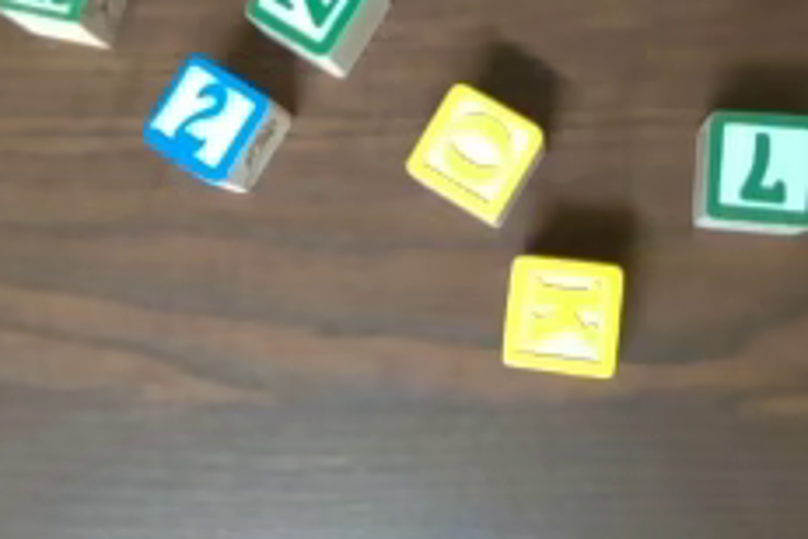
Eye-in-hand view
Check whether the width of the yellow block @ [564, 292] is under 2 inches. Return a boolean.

true

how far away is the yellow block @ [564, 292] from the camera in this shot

The distance between the lens and the yellow block @ [564, 292] is 0.310 metres.

